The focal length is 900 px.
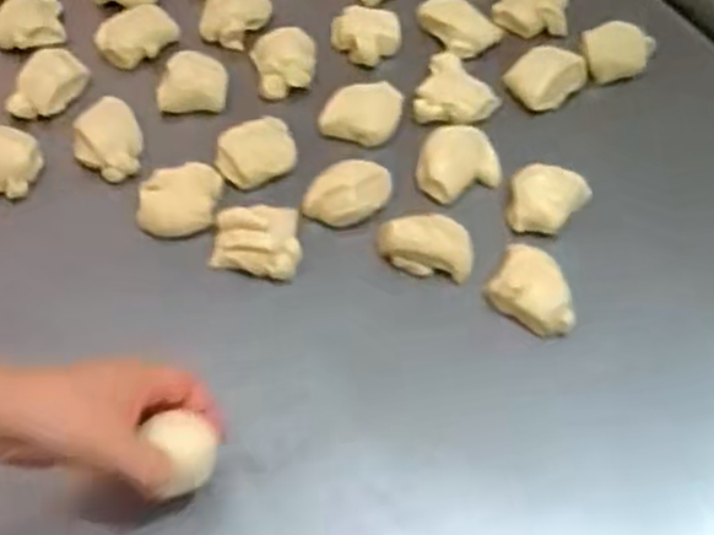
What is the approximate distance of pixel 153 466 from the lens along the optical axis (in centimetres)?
54.0

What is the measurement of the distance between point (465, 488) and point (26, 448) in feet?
0.967

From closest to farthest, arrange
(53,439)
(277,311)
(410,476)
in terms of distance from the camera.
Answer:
(53,439) < (410,476) < (277,311)

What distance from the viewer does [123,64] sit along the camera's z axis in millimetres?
811

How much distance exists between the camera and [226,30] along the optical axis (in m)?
0.830

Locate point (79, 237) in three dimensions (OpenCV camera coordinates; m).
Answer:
(-0.232, -0.025, 0.741)

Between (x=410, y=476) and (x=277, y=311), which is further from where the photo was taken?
(x=277, y=311)

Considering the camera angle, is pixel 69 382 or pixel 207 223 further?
pixel 207 223

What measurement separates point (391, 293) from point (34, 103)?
0.356 metres

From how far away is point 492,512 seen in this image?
2.100ft

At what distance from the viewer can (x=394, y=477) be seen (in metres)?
0.649

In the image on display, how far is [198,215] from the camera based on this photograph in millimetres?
725

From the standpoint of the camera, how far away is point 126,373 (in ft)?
1.809

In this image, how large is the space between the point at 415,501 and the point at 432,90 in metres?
0.344

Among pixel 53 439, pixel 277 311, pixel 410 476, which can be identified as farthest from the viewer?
pixel 277 311

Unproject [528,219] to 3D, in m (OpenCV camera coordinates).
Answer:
(0.135, -0.041, 0.734)

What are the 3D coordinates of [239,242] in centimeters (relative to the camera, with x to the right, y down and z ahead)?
(-9.1, -2.0, 69.7)

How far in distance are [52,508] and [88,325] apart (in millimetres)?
139

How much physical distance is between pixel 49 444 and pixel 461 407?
11.75 inches

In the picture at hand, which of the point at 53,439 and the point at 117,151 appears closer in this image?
the point at 53,439

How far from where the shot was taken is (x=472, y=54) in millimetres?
843

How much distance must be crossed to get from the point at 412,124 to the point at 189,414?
339 millimetres

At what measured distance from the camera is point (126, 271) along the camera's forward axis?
730mm
